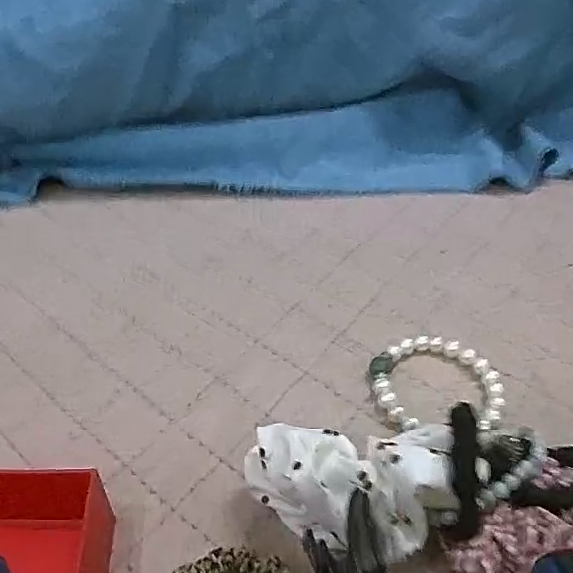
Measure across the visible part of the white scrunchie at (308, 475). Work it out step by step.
True size ≈ 7.5 cm
Edge pixels: (253, 493), (452, 493)
Apparent size = 452 - 253 = 199 px
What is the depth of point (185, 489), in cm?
26.3
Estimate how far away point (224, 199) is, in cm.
43.6
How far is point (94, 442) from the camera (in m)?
0.282
